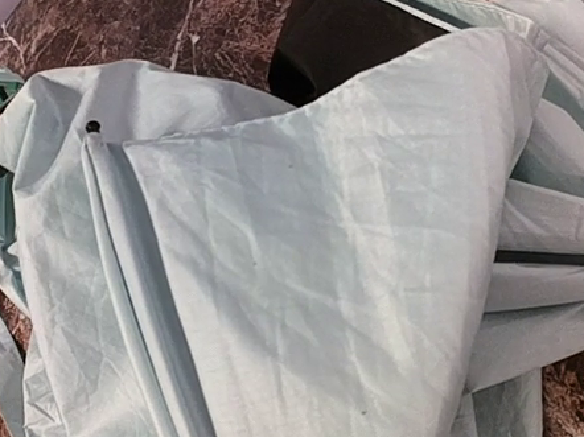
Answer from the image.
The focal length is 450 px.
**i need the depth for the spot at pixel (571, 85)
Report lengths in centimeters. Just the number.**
15

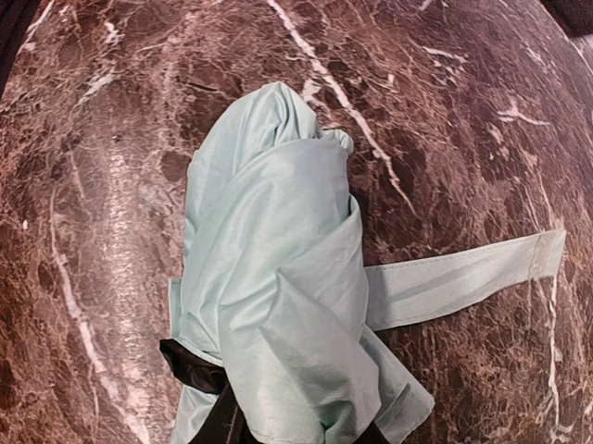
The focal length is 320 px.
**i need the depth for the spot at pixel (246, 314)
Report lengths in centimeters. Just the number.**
7

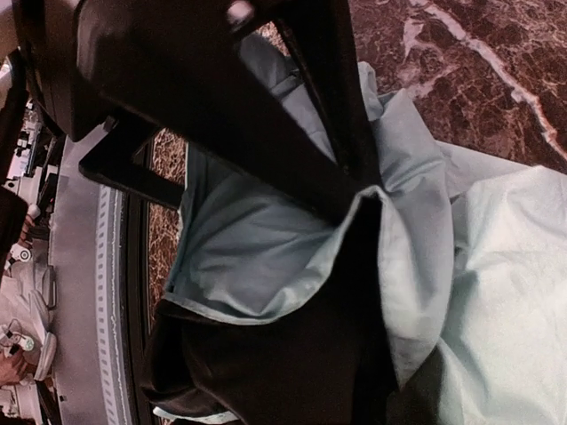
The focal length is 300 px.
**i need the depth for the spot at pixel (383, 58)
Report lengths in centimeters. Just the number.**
11

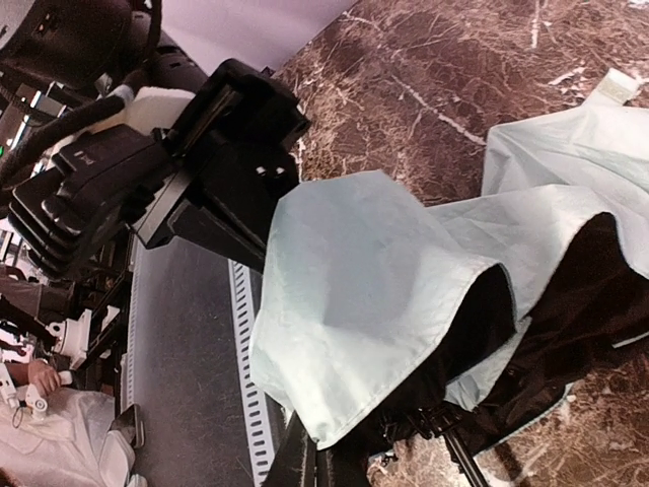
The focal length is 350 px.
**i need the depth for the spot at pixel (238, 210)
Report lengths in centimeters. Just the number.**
14

